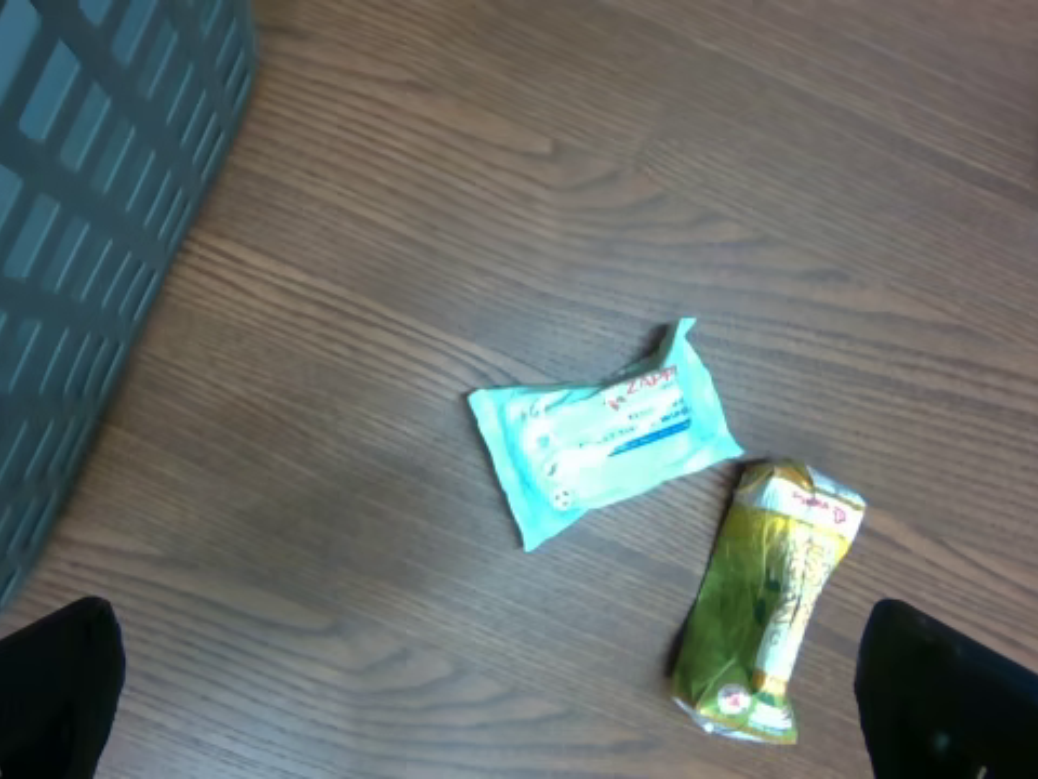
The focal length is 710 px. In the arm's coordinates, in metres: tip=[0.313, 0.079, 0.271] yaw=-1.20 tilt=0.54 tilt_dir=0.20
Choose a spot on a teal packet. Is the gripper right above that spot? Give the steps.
Teal packet: pixel (589, 442)
Spot straight below the gripper: (422, 495)
Gap right in the picture: about 0.081 m
Gap up in the picture: about 0.030 m
Picture right, in the arm's axes = (cos(yaw), sin(yaw)) = (cos(-1.20), sin(-1.20)) = (0.362, -0.932)
Picture up, in the arm's axes = (-sin(yaw), cos(yaw)) = (0.932, 0.362)
Move = gap right * picture right + gap up * picture up = 0.081 * (0.362, -0.932) + 0.030 * (0.932, 0.362) = (0.057, -0.065) m
Goal = tip + move = (0.313, 0.079) + (0.057, -0.065) = (0.370, 0.014) m
Distance to move = sqrt(0.057^2 + (-0.065)^2) = 0.086 m
Lined up (within 0.02 m)? 0.086 >= 0.02, so no
